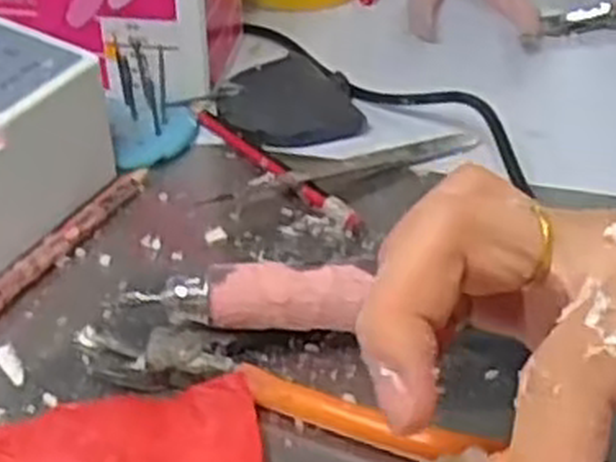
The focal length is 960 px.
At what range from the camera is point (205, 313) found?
0.31m

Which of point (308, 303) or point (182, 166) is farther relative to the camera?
point (182, 166)

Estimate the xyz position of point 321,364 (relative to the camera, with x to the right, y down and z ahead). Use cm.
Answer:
(0.5, 4.4, 31.9)

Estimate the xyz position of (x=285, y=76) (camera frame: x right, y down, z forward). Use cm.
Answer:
(-1.1, -7.5, 46.3)

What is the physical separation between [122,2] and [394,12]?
166 mm

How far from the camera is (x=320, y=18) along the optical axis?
0.53 meters

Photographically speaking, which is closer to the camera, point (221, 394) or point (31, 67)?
point (221, 394)

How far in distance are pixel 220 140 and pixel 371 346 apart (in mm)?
250

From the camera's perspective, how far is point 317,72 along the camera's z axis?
463 mm

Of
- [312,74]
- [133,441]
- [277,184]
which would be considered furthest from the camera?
[312,74]

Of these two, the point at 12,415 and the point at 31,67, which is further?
the point at 31,67

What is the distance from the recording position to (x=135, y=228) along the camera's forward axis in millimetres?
377

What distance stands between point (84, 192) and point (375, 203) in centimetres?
12.0

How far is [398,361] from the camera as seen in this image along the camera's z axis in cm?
19.1

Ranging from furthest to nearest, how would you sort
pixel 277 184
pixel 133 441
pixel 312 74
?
pixel 312 74, pixel 277 184, pixel 133 441

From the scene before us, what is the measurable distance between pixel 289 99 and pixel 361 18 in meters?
0.12

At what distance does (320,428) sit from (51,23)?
24.3cm

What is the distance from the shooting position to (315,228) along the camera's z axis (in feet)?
1.24

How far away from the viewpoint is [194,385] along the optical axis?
305mm

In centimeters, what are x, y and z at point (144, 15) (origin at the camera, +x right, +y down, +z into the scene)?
(-7.3, -9.7, 42.8)

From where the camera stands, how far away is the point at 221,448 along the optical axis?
0.29 metres

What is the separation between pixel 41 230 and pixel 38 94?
0.174 ft

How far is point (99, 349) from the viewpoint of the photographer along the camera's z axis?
12.62 inches
